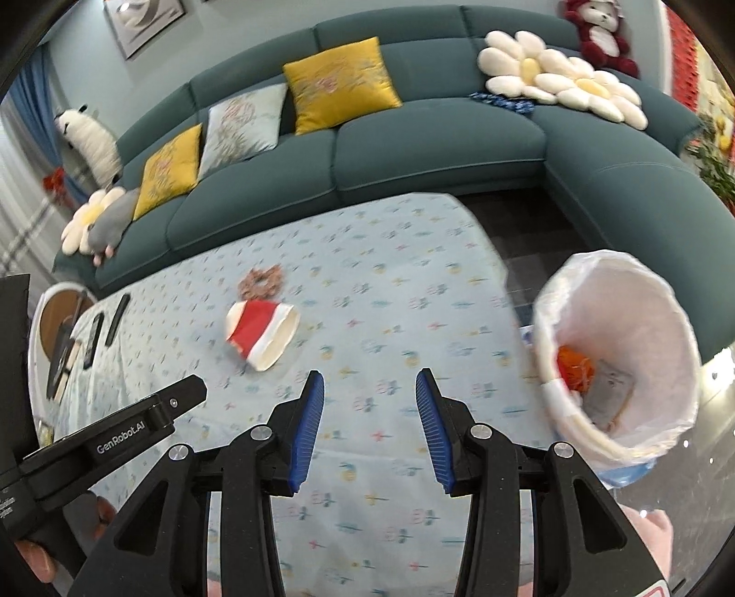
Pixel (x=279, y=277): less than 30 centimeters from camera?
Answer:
no
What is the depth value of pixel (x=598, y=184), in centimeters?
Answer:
Looks like 49.8 centimeters.
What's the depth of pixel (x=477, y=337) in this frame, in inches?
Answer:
Roughly 11.7 inches from the viewpoint.
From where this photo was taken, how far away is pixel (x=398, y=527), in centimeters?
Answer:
That's 20.4 centimeters.
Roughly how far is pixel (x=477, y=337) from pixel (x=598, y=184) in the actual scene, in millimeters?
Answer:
I'd say 614 millimeters.
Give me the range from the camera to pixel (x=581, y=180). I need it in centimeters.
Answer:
55.3 centimeters, roughly.
